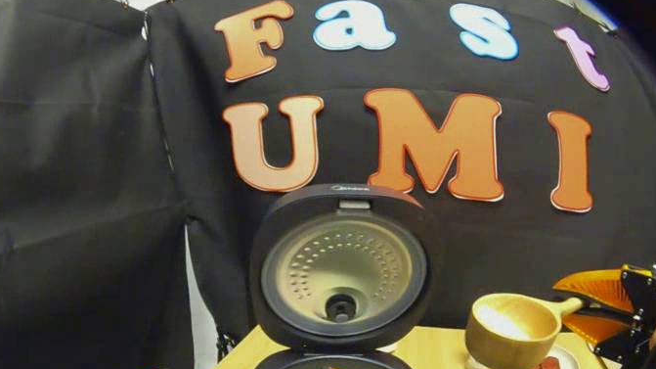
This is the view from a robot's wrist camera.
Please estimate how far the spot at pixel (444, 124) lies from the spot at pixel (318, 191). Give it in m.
0.577
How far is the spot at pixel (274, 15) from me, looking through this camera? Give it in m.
0.937
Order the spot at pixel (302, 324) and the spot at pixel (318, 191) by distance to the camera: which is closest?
spot at pixel (318, 191)
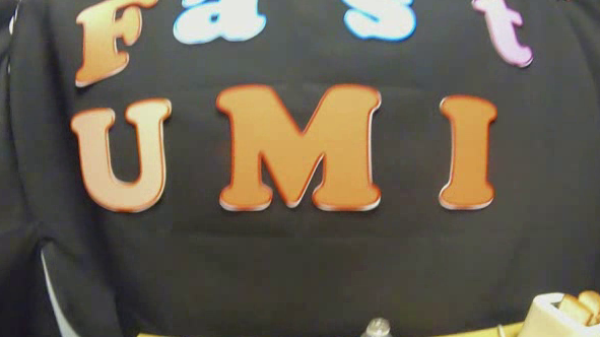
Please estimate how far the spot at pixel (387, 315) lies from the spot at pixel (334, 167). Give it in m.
0.434
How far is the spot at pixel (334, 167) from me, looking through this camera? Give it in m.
0.714
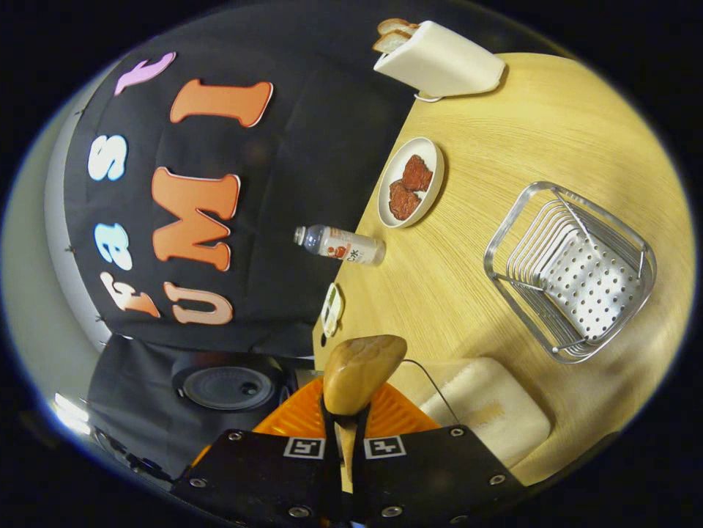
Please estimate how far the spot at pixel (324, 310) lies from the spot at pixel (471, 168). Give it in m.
0.699
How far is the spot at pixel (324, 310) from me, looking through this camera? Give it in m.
0.826
